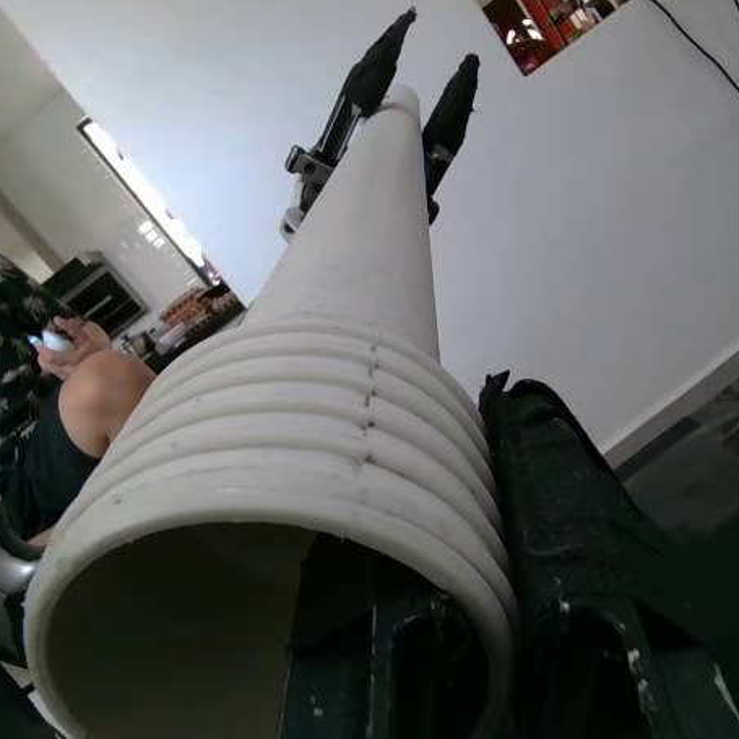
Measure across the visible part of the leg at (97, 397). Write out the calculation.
Real size ≈ 15.5 cm
Endpoints: (71, 438), (124, 356)
Size in the image = sqrt((124 - 71)^2 + (438 - 356)^2) = 98 px
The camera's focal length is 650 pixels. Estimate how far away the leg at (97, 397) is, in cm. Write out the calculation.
Distance = focal length * real size / size in the image = 650 * 15.5 / 98 = 102.8 cm
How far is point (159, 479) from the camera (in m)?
0.06
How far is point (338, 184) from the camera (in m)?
0.20
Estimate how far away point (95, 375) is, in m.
1.03
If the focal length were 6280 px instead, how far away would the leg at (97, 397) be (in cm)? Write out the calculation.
Distance = focal length * real size / size in the image = 6280 * 15.5 / 98 = 993.3 cm
